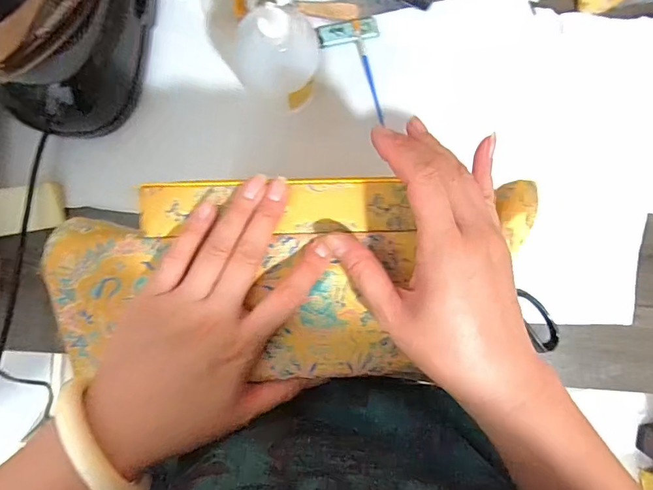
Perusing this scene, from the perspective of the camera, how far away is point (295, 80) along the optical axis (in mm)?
425

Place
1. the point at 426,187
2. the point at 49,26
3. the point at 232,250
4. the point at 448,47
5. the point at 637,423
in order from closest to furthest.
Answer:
1. the point at 426,187
2. the point at 232,250
3. the point at 49,26
4. the point at 448,47
5. the point at 637,423

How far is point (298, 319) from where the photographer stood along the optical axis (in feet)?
0.94

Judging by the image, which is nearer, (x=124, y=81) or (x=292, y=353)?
(x=292, y=353)

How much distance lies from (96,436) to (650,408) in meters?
1.58

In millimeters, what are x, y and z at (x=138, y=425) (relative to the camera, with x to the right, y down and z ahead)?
(-100, 96, 239)

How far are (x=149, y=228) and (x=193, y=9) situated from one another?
1.130ft

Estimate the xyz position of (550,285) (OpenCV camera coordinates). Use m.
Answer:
(0.319, 0.058, 0.639)

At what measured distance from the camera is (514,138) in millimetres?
606

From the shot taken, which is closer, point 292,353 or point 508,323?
point 508,323

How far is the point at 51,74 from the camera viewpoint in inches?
16.70

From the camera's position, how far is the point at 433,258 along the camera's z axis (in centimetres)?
22.7

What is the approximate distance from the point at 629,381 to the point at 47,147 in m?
0.75

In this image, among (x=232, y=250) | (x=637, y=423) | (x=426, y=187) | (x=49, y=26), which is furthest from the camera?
(x=637, y=423)

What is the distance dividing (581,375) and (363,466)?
0.44m

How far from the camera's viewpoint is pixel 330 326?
0.29m

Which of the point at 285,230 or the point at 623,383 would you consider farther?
the point at 623,383

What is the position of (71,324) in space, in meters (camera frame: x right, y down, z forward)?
(-0.165, 0.051, 0.291)

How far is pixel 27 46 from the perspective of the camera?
386mm

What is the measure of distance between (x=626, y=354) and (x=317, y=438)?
0.49 metres

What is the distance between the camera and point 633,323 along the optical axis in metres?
0.56

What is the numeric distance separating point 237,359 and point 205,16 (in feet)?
1.38

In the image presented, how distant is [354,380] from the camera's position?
1.025 ft
